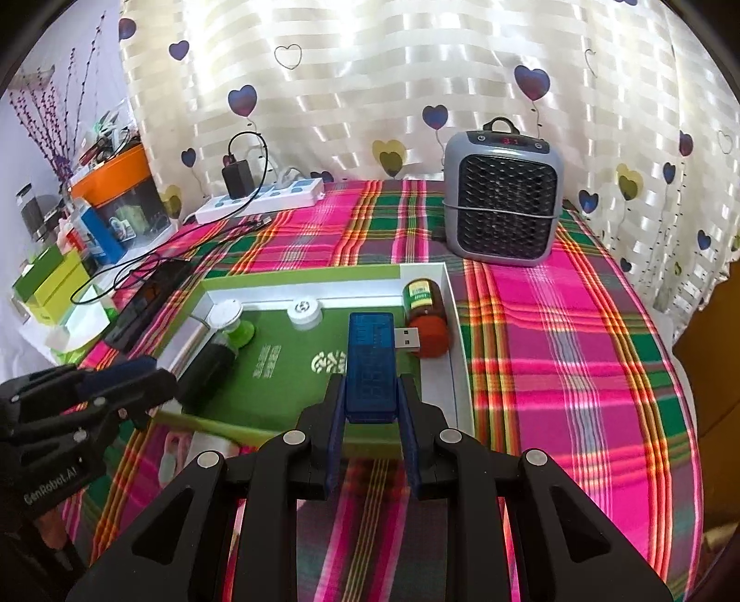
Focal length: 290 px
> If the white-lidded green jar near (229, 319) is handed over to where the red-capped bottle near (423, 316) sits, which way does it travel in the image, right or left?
right
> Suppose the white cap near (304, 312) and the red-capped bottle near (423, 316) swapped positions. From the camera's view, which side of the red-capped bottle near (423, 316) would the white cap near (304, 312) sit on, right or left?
right
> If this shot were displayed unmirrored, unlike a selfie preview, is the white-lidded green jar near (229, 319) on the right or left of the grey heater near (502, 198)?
left
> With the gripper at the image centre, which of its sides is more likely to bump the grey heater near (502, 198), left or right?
right
